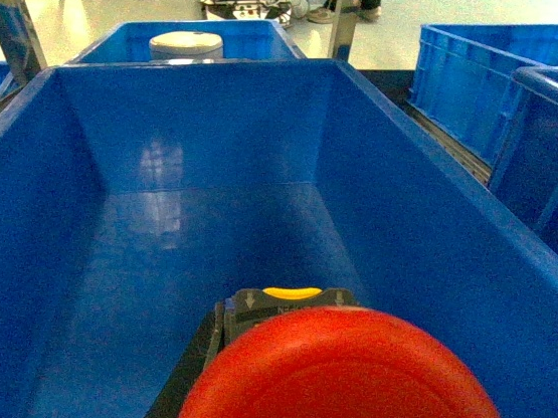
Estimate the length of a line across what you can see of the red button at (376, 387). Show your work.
Physical span ≈ 4.5 cm
Edges: (192, 387), (482, 387)
Apparent span = 482 - 192 = 290 px
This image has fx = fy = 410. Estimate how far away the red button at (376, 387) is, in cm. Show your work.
Depth = focal length · physical span / apparent span = 410 · 4.5 / 290 = 6.4 cm
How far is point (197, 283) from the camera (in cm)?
43.6
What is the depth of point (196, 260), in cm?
46.3
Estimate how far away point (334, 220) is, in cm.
50.8
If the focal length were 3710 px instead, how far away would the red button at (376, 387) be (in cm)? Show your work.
Depth = focal length · physical span / apparent span = 3710 · 4.5 / 290 = 57.6 cm
